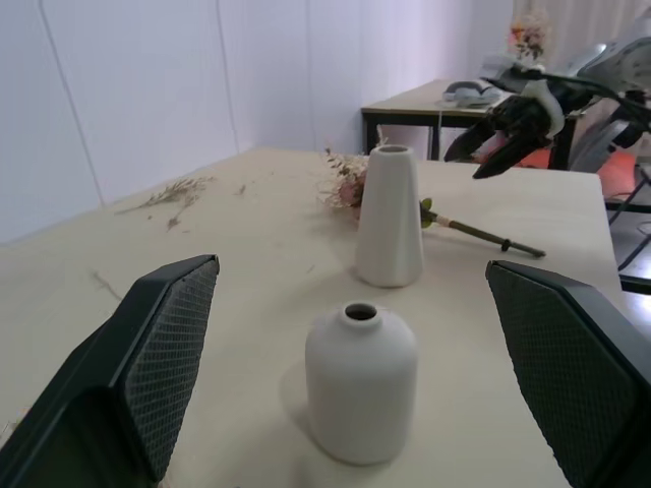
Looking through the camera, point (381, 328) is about 23.3cm away.
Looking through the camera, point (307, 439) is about 26.7cm away.
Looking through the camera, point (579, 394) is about 6.8cm away.
